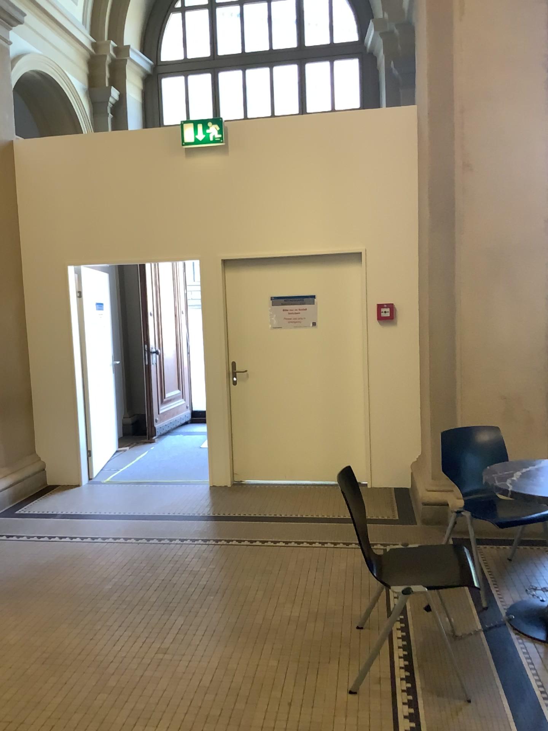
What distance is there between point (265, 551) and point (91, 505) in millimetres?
1677

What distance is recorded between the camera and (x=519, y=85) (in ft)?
12.5

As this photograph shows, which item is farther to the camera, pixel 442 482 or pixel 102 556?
pixel 442 482

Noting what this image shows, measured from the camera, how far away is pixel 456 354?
417 centimetres

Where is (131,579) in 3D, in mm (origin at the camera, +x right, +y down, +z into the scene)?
(-822, 1290, 3535)

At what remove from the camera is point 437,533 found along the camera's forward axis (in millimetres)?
3986

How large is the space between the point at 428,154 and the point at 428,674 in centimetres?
322

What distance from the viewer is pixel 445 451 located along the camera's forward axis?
13.0 feet

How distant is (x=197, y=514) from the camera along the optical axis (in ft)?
15.1

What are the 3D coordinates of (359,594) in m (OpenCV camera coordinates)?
(0.47, 1.28, 3.29)

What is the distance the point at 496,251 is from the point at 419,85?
1.31 metres

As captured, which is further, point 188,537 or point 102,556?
point 188,537

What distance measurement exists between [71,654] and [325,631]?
1181mm

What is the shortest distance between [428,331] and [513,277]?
67 cm

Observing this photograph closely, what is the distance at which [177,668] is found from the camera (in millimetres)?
2648

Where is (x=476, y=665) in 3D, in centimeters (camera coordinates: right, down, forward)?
(86, 130, 257)

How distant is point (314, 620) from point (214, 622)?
50cm

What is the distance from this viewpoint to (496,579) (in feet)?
10.9

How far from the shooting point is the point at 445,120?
4.04 meters

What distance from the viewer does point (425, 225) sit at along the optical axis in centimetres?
430
